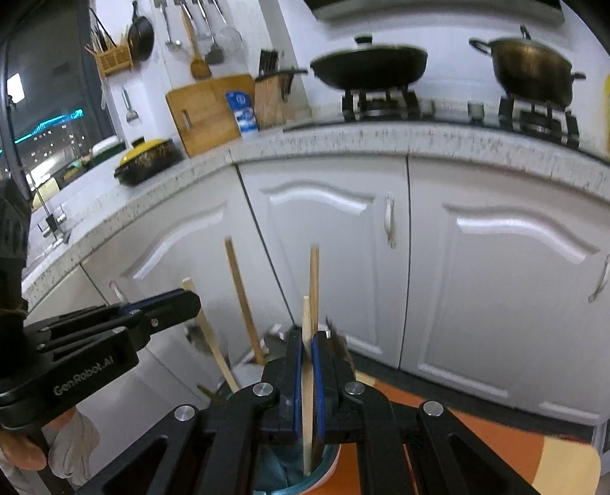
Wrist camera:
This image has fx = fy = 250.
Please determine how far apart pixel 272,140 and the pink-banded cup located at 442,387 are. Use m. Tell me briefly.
I can't spot any pink-banded cup.
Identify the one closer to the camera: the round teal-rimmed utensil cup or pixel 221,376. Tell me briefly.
The round teal-rimmed utensil cup is in front.
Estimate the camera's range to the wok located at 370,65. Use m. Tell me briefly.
Roughly 0.464 m.
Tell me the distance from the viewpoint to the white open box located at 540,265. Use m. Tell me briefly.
I can't answer that: there isn't a white open box in the photo.
